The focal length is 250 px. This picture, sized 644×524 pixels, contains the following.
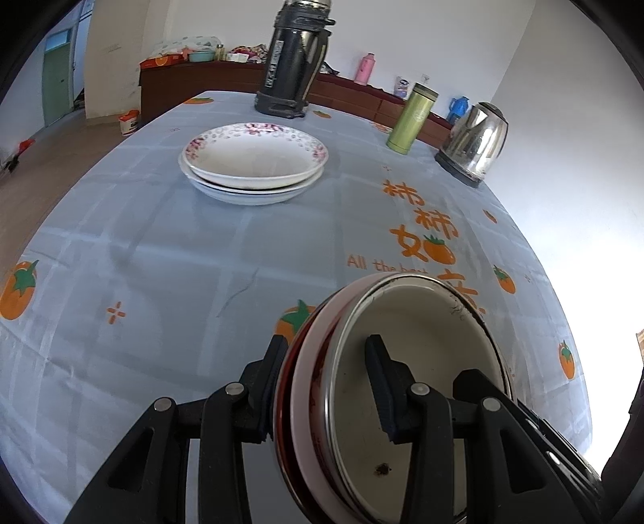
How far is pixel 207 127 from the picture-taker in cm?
37.3

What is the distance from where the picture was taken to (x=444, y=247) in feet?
1.072

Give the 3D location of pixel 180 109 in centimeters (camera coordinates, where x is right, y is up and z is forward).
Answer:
(-35.1, 40.8, 42.1)

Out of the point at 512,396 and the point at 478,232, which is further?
the point at 478,232

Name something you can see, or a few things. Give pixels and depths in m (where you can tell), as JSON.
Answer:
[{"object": "steel kettle", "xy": [475, 141], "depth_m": 0.501}, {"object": "brown cabinet", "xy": [201, 84], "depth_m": 1.543}, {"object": "green tumbler", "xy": [412, 119], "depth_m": 0.463}, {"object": "blue tablecloth", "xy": [160, 250], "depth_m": 0.195}, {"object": "tall dark thermos", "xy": [293, 60]}]

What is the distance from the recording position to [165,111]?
5.561 feet

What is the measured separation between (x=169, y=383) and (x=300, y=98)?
57.7 cm

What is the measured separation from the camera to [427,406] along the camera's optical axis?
67mm

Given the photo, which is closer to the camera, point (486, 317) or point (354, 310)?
point (354, 310)

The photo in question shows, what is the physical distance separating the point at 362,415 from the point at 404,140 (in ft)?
1.928

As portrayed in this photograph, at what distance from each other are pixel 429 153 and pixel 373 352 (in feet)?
2.411

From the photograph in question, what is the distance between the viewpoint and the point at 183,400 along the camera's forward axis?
133 mm

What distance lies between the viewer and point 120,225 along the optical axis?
0.640 feet

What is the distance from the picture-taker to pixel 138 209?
21.5cm

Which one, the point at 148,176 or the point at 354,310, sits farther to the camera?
the point at 148,176

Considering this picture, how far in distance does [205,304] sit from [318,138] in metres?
0.409

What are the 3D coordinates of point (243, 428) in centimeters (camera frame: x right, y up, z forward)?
(-2.5, -4.6, 6.3)

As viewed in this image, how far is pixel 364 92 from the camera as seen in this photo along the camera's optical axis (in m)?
1.686
